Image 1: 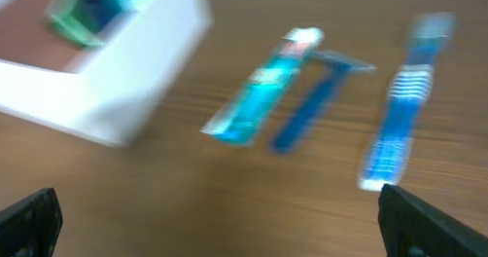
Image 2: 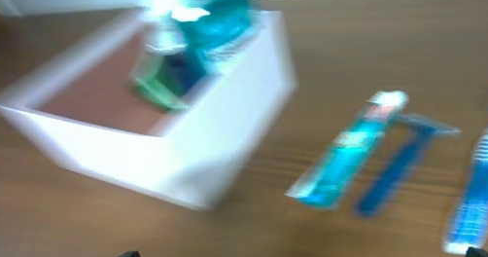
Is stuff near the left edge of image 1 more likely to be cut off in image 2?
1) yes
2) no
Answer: 2) no
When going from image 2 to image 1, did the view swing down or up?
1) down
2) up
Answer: 1) down
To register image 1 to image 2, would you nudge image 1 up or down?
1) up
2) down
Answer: 2) down
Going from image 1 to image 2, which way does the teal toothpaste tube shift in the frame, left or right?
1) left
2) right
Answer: 2) right
